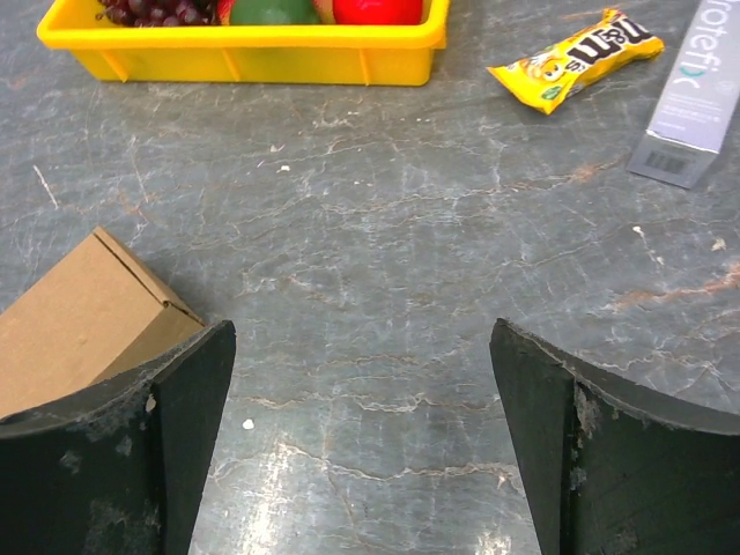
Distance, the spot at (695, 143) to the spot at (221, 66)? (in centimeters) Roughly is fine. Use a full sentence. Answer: Taking depth into account, the spot at (695, 143) and the spot at (221, 66) are 38 cm apart.
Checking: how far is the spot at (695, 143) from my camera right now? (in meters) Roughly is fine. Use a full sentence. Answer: The distance from the camera to the spot at (695, 143) is 0.28 m.
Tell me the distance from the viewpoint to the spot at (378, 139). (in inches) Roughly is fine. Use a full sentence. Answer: The depth of the spot at (378, 139) is 15 in.
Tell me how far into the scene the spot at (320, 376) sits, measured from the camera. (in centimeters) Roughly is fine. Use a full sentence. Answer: From the lens, the spot at (320, 376) is about 29 cm away.
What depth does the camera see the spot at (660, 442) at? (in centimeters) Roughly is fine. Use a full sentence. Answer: Measured from the camera, the spot at (660, 442) is 7 cm away.
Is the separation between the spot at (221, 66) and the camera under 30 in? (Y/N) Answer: Y
